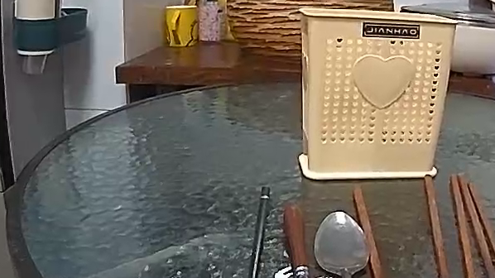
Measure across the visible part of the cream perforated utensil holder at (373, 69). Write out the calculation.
Actual span: about 13.6 cm
Edges: (303, 93), (445, 95)
Span in pixels = sqrt((445 - 303)^2 + (95 - 93)^2) = 142 px
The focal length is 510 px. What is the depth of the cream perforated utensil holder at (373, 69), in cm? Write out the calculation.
Depth = focal length * actual span / span in pixels = 510 * 13.6 / 142 = 48.8 cm
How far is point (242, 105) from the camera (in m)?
0.74
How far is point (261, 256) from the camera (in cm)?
35.1
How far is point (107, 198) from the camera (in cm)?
43.1
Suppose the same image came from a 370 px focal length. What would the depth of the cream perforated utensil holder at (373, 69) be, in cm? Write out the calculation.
Depth = focal length * actual span / span in pixels = 370 * 13.6 / 142 = 35.4 cm
